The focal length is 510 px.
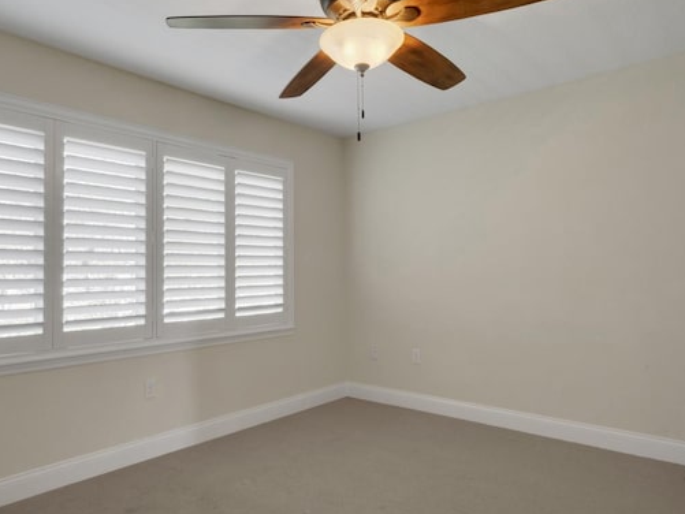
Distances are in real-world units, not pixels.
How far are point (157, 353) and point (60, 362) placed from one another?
0.62 m

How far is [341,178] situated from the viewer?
15.9ft

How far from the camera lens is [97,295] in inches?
117

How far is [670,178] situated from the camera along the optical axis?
3180 mm

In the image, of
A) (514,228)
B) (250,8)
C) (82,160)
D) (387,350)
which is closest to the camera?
(250,8)

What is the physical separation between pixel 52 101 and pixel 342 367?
3215 millimetres

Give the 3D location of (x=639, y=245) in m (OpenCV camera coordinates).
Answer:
(1.88, -0.07, 3.29)

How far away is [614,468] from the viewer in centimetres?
307

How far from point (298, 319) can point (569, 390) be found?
2.14m

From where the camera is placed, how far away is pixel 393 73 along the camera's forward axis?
3.31m

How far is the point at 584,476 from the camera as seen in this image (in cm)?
296

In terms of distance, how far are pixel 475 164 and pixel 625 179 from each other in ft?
3.49

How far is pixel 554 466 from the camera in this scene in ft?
10.2

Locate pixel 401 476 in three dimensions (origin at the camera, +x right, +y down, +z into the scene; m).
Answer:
(0.34, 1.28, 2.96)

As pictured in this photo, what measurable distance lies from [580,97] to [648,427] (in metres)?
2.18

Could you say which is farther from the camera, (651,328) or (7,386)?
(651,328)

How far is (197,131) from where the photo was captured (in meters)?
3.59

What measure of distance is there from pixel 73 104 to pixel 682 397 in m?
4.03

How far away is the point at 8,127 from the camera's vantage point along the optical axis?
103 inches

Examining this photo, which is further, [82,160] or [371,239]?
[371,239]

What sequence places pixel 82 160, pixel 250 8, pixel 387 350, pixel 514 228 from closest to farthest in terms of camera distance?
pixel 250 8
pixel 82 160
pixel 514 228
pixel 387 350

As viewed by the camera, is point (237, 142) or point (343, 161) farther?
point (343, 161)

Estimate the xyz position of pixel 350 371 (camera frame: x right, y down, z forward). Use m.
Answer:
(0.07, 1.08, 4.79)
